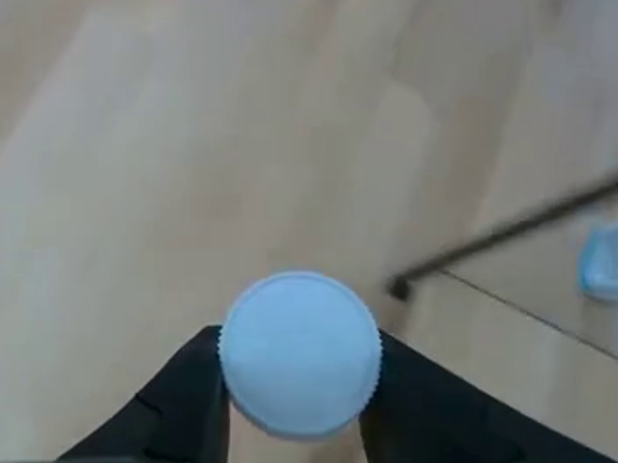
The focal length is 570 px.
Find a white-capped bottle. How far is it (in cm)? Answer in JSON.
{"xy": [297, 356], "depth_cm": 9.0}
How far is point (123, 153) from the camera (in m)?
0.337
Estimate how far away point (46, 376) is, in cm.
30.0
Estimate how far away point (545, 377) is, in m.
0.314
